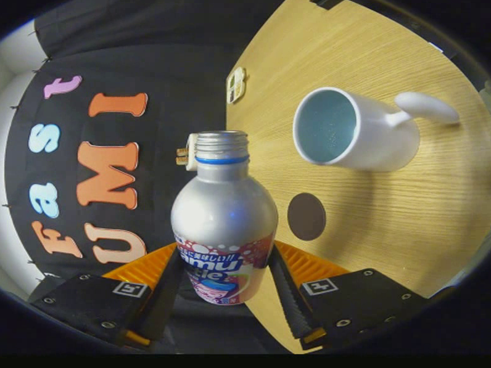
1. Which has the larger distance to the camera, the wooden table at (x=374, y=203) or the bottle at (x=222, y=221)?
The wooden table sits farther back.
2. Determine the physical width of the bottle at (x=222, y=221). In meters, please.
About 0.060 m.
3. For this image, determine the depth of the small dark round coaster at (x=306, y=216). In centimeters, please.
The small dark round coaster at (x=306, y=216) sits about 23.2 cm away.
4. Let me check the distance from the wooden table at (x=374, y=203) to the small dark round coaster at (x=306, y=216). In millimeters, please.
Approximately 104 mm.
